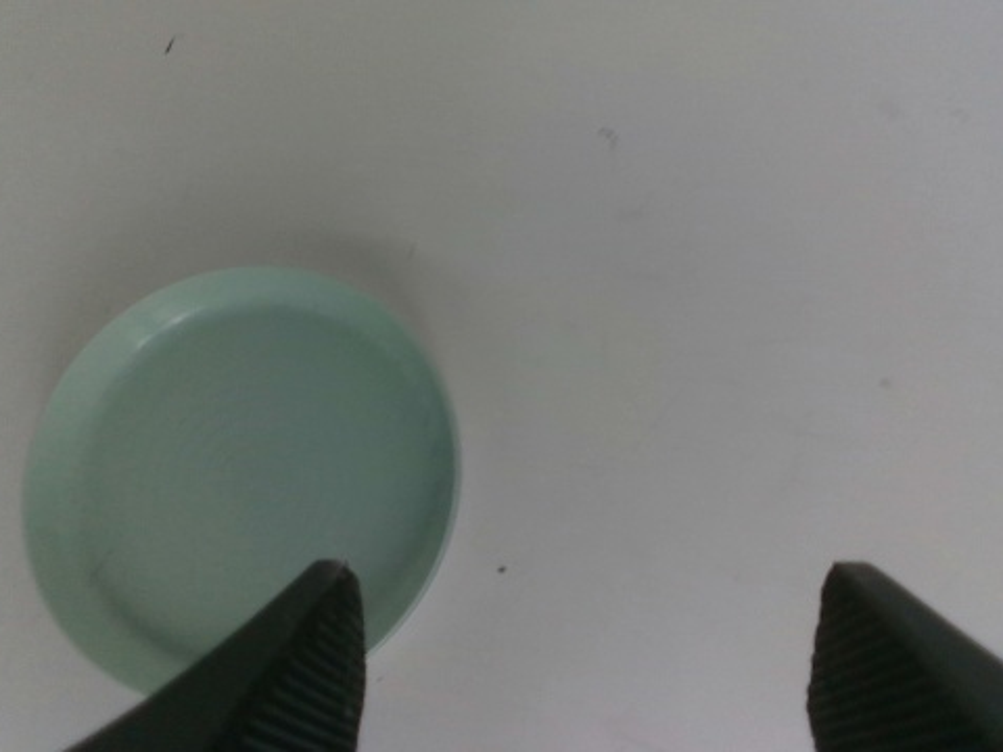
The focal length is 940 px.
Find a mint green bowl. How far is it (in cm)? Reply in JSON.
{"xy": [247, 441], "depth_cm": 43.7}
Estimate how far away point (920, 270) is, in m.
0.434
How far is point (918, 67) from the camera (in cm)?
45.4
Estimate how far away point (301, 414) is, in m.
0.437
